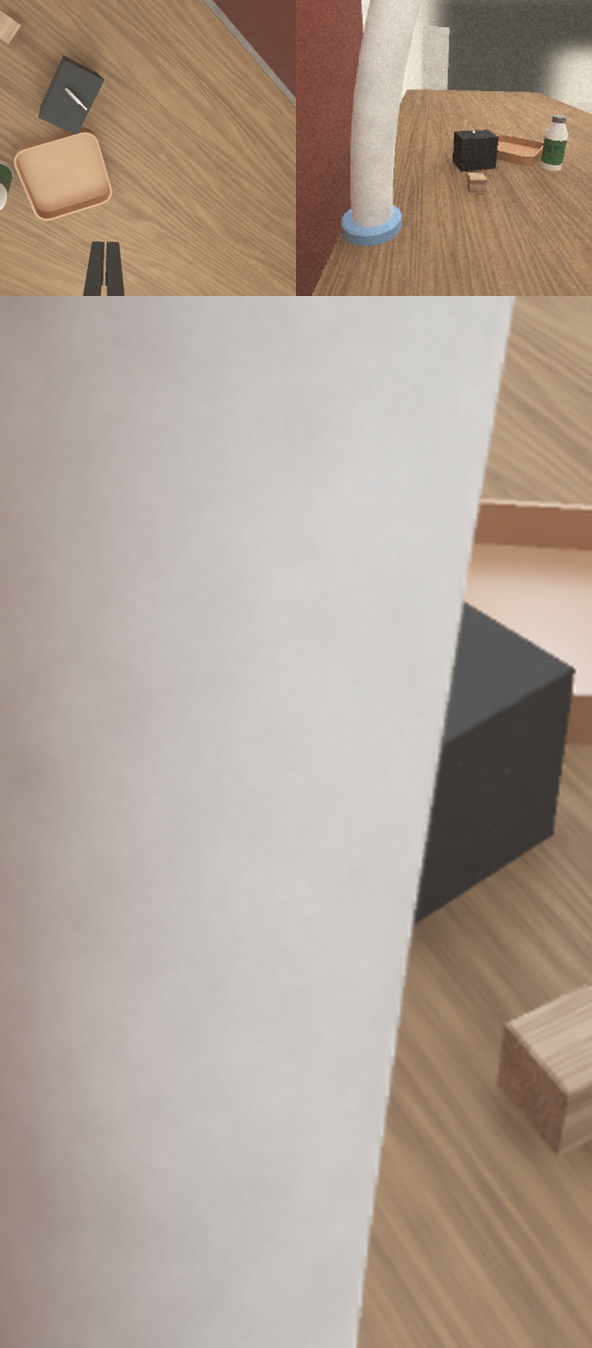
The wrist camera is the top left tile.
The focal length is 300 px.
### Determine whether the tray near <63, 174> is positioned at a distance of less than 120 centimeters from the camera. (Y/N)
Y

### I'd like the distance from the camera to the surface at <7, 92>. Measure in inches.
18.0

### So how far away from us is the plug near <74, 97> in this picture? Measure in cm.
40.5

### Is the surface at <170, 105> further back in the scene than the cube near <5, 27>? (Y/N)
Y

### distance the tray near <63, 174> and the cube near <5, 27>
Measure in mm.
256

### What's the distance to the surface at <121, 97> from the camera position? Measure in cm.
51.5

